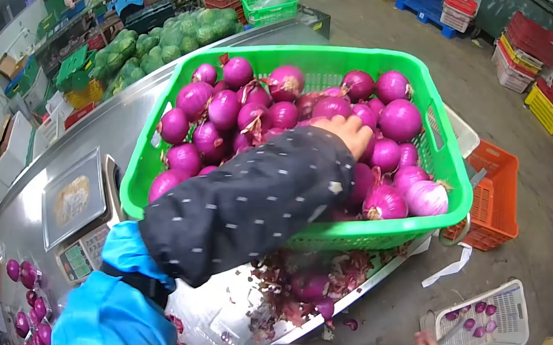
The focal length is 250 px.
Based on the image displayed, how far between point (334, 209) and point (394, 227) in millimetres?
139

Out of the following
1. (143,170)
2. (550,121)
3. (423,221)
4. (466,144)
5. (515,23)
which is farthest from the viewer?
(550,121)

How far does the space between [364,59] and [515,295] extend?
151.1 centimetres

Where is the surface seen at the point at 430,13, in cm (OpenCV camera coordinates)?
(208.3, -228.5, 257.1)

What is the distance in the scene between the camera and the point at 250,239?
0.228 metres

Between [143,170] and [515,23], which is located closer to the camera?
[143,170]

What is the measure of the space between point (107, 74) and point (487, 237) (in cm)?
316.6

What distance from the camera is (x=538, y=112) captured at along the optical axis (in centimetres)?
172.6

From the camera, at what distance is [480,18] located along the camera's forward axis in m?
2.220

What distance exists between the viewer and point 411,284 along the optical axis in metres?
1.195

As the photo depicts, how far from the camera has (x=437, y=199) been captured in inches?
12.92

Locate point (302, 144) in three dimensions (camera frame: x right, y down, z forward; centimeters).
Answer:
(2.9, -3.0, 27.9)

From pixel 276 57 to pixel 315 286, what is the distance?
1.733 feet

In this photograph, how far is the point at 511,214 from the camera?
1.038 metres

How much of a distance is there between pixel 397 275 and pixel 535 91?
111.37 inches

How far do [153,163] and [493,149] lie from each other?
1.891 m

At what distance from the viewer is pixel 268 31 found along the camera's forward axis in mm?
1117

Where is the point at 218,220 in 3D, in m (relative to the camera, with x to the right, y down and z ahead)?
(-0.050, 0.041, 0.211)

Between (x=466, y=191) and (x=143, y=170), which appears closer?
(x=466, y=191)

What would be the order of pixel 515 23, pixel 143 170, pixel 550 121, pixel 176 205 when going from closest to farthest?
pixel 176 205 < pixel 143 170 < pixel 515 23 < pixel 550 121

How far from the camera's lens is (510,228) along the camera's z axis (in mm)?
981

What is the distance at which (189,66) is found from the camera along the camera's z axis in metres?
0.547

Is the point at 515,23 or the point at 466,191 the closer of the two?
the point at 466,191
